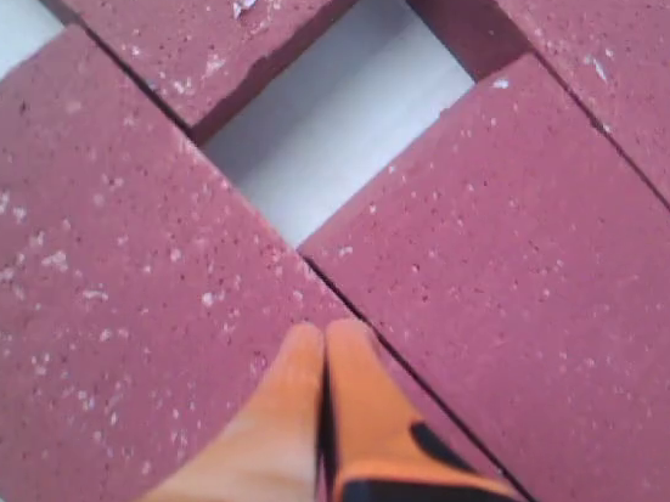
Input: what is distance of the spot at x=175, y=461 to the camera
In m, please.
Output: 0.202 meters
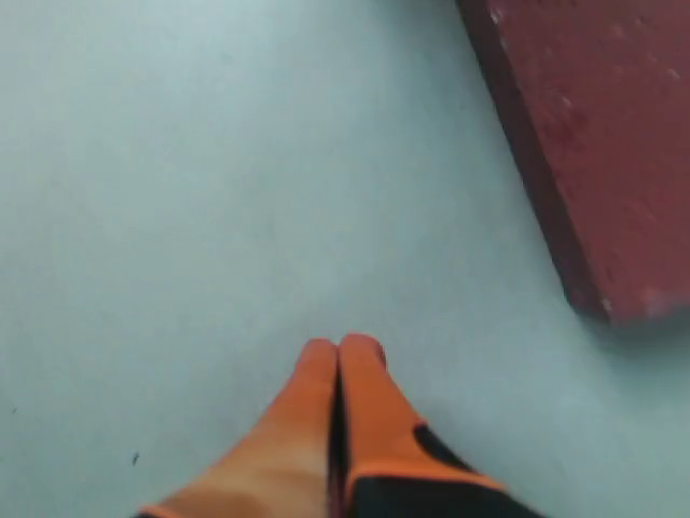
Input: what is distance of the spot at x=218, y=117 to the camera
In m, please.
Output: 0.244 meters
